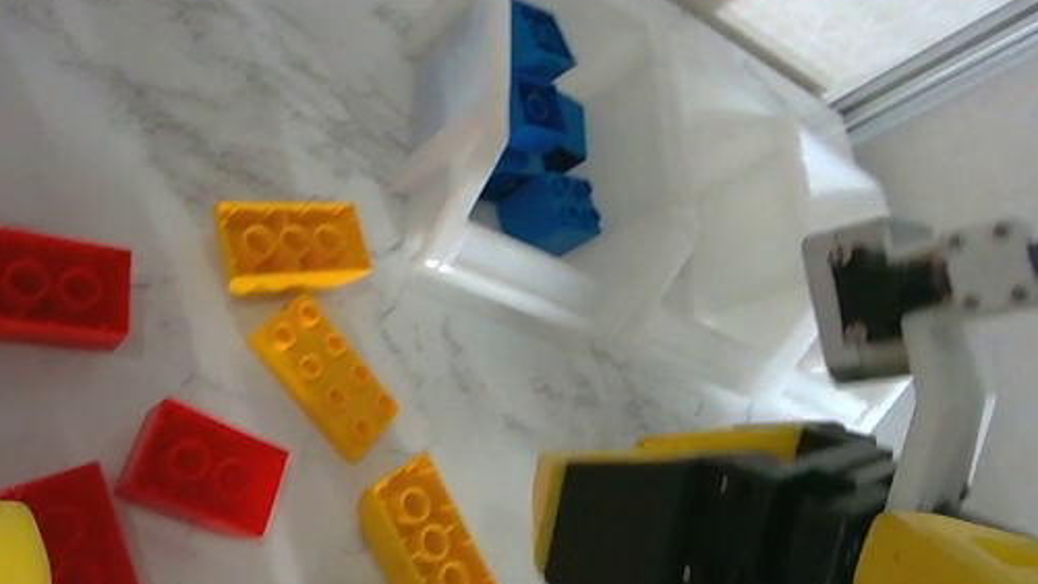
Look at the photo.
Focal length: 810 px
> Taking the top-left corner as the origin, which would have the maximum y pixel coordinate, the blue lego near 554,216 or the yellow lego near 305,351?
the yellow lego
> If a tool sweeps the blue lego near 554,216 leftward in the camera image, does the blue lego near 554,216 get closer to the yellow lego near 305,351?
yes
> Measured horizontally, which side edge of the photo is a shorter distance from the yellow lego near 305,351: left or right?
left
